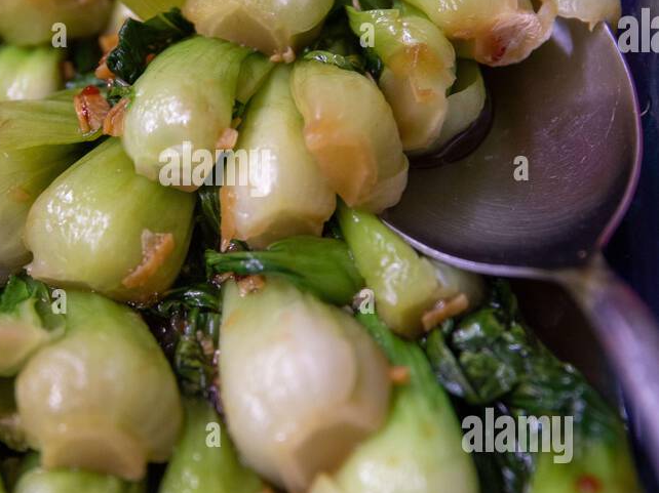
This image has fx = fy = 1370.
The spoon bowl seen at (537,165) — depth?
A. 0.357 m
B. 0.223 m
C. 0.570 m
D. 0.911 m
A
